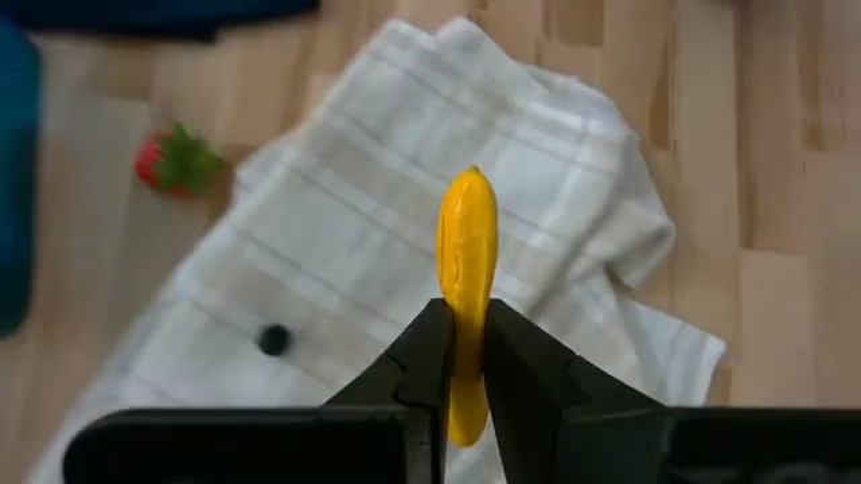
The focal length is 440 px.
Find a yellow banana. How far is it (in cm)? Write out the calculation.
Pixel: (467, 235)
Edge pixels: (467, 170), (467, 445)
Apparent size = 445 − 170 = 275 px
Actual size ≈ 6.8 cm
Depth = focal length × actual size / apparent size = 440 × 6.8 / 275 = 10.9 cm
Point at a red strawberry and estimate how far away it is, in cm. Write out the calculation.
Pixel: (178, 166)
Edge pixels: (157, 189), (200, 137)
Apparent size = √((200 − 157)² + (189 − 137)²) = 67 px
Actual size ≈ 3.5 cm
Depth = focal length × actual size / apparent size = 440 × 3.5 / 67 = 23.0 cm
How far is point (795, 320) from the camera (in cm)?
25.5
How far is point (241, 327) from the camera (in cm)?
20.3
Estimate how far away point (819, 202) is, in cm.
27.0
